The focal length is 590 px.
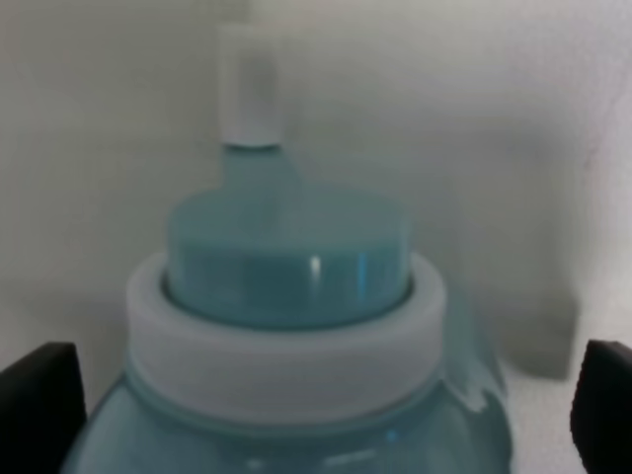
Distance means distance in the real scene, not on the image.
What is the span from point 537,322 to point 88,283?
0.10m

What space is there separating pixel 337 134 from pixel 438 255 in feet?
0.10

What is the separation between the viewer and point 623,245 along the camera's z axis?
0.11 metres

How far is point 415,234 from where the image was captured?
0.12 metres

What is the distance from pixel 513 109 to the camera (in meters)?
0.11

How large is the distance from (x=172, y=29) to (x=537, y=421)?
0.355 ft

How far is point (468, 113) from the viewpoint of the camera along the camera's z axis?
4.27 inches

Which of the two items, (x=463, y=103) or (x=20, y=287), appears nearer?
(x=463, y=103)

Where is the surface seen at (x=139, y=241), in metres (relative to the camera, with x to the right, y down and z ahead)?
(-0.037, 0.000, 0.128)

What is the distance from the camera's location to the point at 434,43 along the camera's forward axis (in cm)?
10.5

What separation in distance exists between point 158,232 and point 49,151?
27 millimetres

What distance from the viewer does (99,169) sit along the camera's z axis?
0.401 feet

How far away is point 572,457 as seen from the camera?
13.0cm

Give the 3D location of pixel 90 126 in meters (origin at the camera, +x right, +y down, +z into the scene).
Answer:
(-0.044, -0.022, 0.118)

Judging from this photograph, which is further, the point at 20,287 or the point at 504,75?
the point at 20,287

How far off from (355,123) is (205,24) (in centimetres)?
3.3

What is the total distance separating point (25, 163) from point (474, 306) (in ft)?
0.32

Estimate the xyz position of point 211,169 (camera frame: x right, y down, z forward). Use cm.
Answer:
(-2.1, -1.5, 12.1)

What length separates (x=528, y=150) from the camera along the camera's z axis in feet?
0.36

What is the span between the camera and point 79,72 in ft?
0.38
